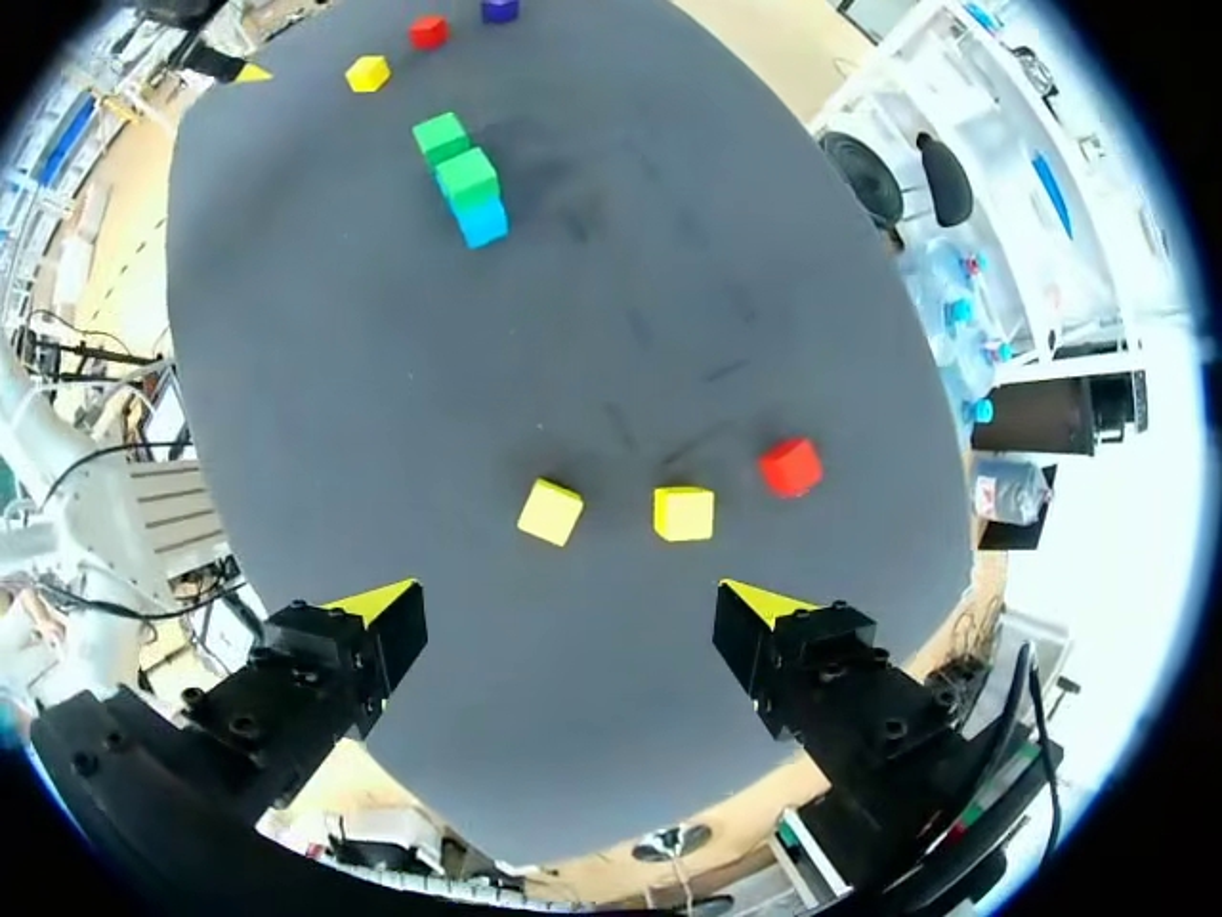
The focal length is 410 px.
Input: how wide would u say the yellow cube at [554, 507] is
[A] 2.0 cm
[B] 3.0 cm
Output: B
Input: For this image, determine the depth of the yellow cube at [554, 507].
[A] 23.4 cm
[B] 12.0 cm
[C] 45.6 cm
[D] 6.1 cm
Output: A
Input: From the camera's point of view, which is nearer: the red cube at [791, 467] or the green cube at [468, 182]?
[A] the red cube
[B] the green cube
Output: B
